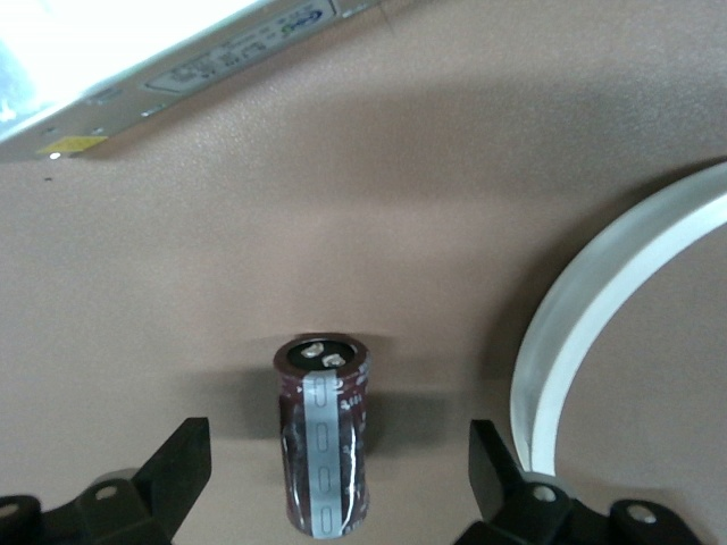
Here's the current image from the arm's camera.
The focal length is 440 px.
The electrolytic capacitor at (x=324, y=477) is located 3 centimetres from the end effector's fingertips.
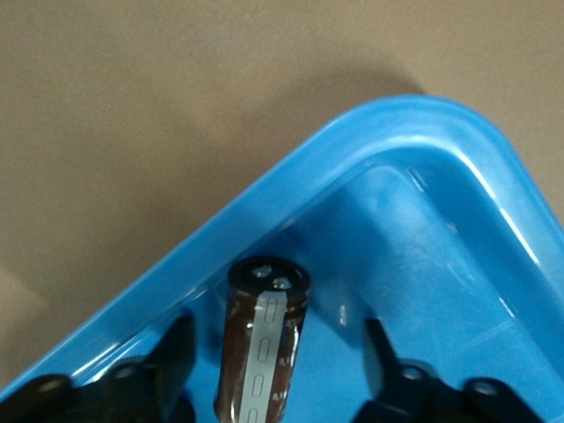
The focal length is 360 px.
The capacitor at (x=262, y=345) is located 5 centimetres from the end effector's fingertips.
